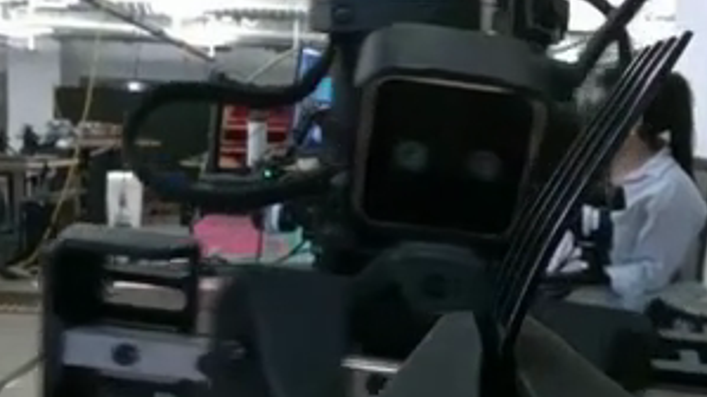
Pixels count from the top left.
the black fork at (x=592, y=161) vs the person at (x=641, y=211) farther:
the person
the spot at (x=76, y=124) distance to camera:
561 cm
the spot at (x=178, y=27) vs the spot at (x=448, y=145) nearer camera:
the spot at (x=448, y=145)
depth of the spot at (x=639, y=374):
18 cm
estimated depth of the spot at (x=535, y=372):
8 cm
